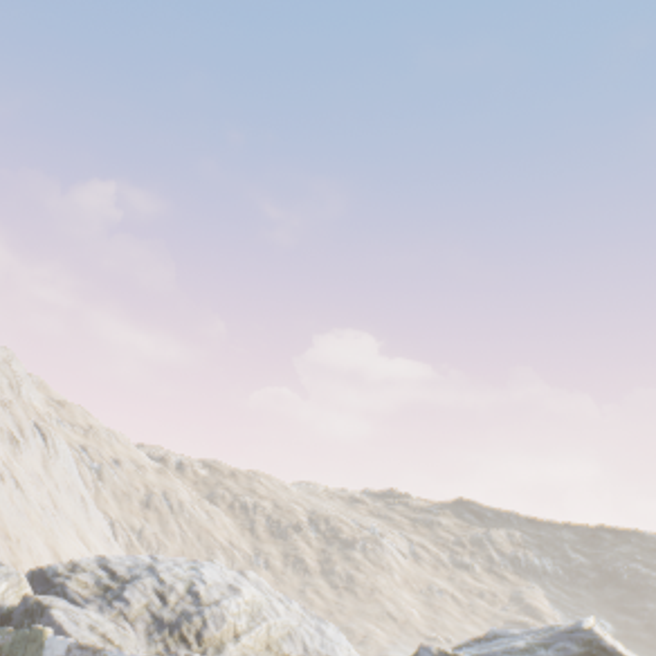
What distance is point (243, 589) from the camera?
39.6 metres

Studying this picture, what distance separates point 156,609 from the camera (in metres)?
35.1

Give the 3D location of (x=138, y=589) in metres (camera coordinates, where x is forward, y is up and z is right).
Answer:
(35.96, -12.66, -9.58)

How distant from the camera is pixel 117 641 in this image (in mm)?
30747

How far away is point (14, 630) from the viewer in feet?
89.1

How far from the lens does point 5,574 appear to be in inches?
1297

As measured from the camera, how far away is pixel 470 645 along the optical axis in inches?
1631

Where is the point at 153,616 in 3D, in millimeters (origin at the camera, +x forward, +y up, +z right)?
(34547, -13340, -8422)

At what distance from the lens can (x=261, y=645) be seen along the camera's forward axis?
36.9 metres

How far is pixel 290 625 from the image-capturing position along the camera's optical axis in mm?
40172

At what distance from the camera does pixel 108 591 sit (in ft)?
116
